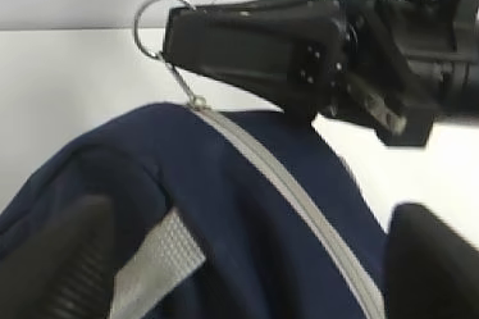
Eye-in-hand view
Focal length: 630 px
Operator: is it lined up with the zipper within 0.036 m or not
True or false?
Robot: false
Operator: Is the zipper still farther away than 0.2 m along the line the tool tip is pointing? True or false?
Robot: false
